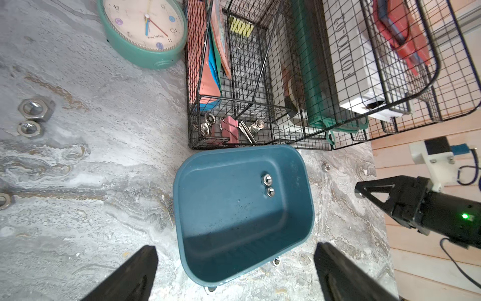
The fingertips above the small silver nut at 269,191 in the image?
No.

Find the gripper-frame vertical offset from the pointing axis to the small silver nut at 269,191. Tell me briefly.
You'd move 130 mm down.

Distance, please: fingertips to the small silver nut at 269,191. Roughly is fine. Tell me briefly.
Around 256 mm, I'd say.

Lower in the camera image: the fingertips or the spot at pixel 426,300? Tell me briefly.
In the camera image, the spot at pixel 426,300 appears lower than the fingertips.

